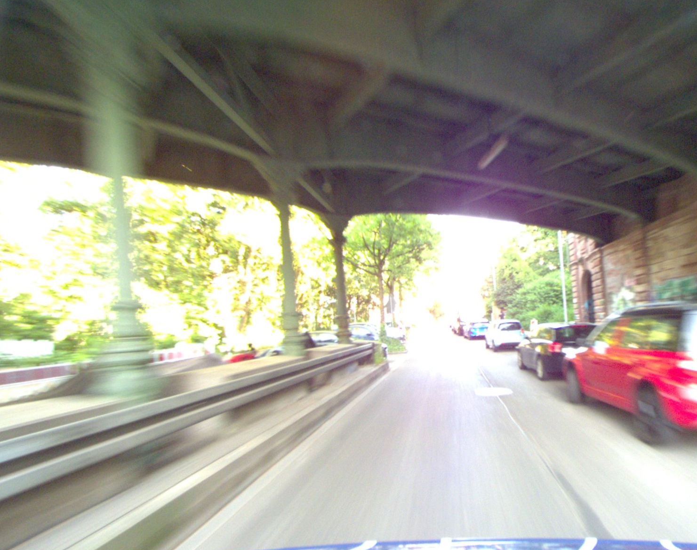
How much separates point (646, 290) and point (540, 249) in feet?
114

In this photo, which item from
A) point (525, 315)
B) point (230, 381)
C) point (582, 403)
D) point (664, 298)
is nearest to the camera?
point (230, 381)

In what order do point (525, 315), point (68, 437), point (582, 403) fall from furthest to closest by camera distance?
point (525, 315)
point (582, 403)
point (68, 437)

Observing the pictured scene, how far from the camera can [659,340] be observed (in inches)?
160

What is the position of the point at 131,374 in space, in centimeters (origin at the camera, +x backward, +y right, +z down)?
(-433, -186, 92)

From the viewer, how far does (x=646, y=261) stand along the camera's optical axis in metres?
13.3

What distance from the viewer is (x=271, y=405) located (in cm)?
621

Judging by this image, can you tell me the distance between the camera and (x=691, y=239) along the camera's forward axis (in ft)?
35.1

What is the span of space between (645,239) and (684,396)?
1241 centimetres

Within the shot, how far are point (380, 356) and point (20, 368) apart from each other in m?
10.8

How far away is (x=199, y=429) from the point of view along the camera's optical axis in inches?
172

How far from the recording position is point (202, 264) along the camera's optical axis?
3400 centimetres

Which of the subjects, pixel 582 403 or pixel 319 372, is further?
pixel 319 372

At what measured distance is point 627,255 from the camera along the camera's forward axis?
15.0 metres

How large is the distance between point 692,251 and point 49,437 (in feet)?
46.0

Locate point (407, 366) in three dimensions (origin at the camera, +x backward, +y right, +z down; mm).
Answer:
(-15871, 2316, 3480)

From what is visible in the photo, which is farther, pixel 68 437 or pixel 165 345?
pixel 165 345

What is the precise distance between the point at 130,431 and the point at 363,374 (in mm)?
8571

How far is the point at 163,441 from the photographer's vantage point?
12.9 ft

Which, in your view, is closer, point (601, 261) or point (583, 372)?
point (583, 372)

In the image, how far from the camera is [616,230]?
58.4 feet

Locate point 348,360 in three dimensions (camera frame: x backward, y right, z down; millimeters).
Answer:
(-10709, 112, 2144)

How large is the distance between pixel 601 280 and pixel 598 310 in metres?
1.42
